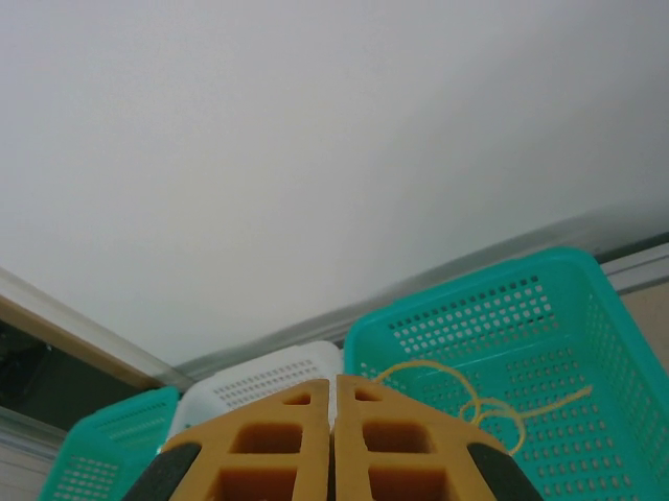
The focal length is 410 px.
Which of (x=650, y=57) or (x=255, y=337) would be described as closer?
(x=650, y=57)

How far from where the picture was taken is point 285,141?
0.430m

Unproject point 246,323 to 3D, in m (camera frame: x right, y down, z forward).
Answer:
(-0.140, 0.123, 0.672)

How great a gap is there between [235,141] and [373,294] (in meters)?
0.302

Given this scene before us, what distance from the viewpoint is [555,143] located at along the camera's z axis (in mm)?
423

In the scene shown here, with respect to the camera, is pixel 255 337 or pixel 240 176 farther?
pixel 255 337

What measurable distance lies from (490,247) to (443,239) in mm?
65

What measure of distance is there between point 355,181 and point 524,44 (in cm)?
20.5

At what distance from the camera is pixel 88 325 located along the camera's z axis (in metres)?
0.698

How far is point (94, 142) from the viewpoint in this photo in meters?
0.439

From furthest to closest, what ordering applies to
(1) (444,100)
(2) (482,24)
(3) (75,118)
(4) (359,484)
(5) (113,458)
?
(5) (113,458)
(3) (75,118)
(1) (444,100)
(2) (482,24)
(4) (359,484)

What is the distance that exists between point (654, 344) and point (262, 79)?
1.507 feet

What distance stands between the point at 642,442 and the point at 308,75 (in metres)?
0.424

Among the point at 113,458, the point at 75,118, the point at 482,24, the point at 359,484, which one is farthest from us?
the point at 113,458

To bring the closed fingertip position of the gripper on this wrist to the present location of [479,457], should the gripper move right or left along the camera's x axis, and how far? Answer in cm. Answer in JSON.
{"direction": "right", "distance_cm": 2.1}

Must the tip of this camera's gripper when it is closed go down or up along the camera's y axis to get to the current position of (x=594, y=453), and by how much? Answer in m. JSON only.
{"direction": "down", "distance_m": 0.148}

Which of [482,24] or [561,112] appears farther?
[561,112]

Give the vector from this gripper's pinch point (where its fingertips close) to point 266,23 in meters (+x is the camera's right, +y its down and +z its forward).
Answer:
(-0.057, -0.226, 0.256)

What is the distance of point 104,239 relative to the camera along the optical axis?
544mm

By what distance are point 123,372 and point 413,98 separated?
738mm

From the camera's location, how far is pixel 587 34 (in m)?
0.348

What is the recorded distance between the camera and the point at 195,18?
349mm

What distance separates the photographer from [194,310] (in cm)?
65.2

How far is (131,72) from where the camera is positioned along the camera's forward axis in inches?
15.10

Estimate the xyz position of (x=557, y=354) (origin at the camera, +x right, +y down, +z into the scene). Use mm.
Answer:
(237, 112, 430)

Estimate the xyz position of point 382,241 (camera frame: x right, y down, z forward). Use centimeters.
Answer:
(6.4, -0.8, 53.1)

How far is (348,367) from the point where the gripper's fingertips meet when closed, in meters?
0.363
